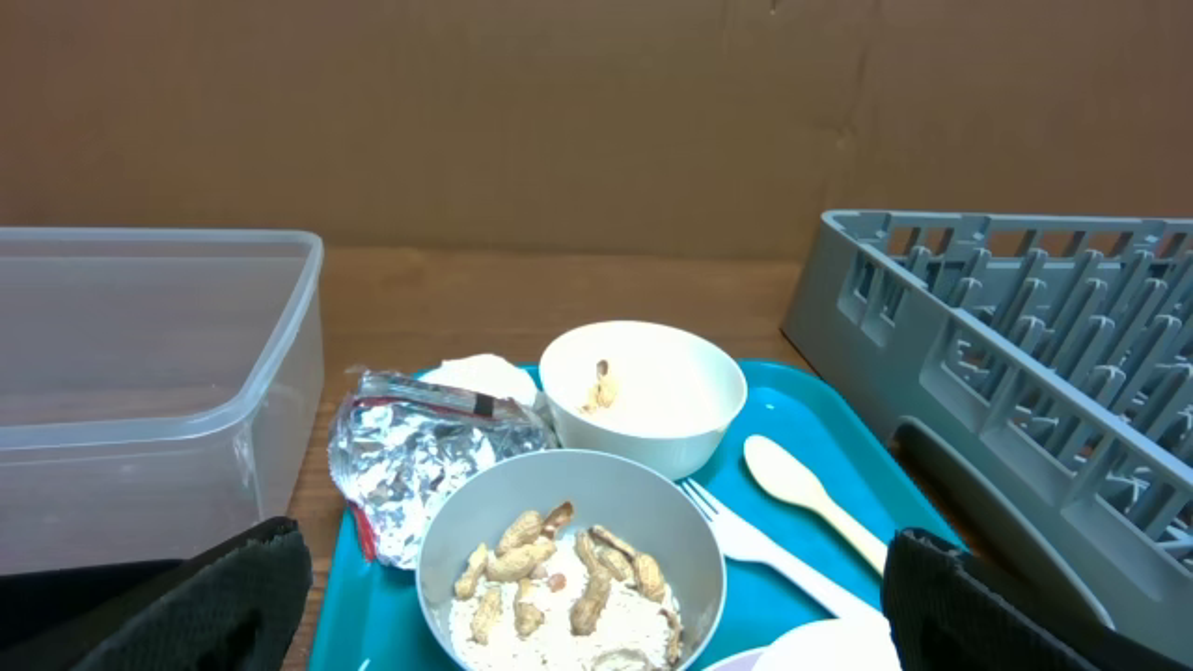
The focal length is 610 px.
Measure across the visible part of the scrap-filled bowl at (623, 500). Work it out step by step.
Actual size ≈ 12.1 cm
Opposite edges: (418, 559), (722, 559)
Size in the image = 722 − 418 = 304 px
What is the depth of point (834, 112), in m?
0.582
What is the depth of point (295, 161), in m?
0.554
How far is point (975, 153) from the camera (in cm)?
61.9
